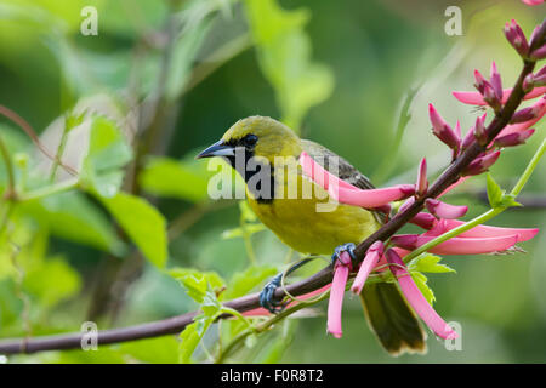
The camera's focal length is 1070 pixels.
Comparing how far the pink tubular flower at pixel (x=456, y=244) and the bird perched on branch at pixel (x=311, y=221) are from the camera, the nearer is the pink tubular flower.
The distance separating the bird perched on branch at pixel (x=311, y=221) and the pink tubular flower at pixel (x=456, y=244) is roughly 14.6 centimeters.
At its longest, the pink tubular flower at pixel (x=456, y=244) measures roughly 4.4 centimeters.
